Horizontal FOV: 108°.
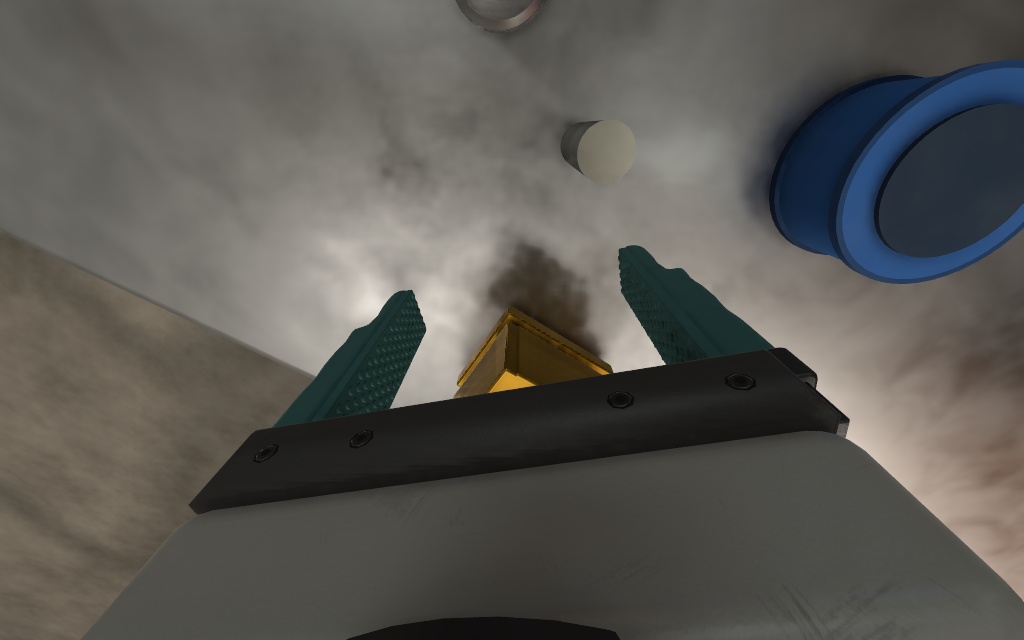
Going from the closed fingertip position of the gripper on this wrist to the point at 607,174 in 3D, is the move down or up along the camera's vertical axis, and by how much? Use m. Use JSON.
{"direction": "up", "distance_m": 0.052}

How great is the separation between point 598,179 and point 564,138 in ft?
0.220

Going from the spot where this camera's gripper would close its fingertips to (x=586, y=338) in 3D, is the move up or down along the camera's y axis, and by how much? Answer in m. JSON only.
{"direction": "down", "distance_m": 0.029}

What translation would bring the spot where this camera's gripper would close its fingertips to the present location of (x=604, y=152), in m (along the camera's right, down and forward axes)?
(0.039, -0.061, -0.019)

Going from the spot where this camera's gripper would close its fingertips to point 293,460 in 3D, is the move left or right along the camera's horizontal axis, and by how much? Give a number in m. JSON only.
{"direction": "left", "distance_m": 0.045}

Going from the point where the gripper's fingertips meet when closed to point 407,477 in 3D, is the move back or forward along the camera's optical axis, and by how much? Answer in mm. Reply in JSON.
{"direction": "back", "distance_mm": 122}

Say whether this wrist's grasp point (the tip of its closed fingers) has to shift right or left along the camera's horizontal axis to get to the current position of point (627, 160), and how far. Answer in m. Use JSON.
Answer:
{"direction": "right", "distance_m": 0.050}

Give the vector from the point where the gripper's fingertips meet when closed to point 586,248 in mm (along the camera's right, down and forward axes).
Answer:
(51, -37, 83)

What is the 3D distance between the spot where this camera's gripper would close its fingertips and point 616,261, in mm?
118

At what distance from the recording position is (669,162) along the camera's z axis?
24.1cm

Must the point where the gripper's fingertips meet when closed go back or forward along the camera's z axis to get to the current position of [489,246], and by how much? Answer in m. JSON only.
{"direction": "forward", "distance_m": 0.084}

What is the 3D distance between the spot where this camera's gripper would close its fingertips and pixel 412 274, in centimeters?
12.4

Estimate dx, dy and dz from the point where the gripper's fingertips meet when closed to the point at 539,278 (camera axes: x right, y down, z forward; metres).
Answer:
(0.018, -0.017, 0.094)

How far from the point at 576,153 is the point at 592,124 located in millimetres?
13

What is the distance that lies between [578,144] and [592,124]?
0.010 m

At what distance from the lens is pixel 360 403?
122 mm

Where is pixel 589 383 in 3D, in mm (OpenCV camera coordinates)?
(15, 13, 73)

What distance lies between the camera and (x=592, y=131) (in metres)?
0.162

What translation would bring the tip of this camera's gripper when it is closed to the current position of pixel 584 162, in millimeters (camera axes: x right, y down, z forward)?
(30, -57, -17)

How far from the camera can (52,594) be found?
6.186ft
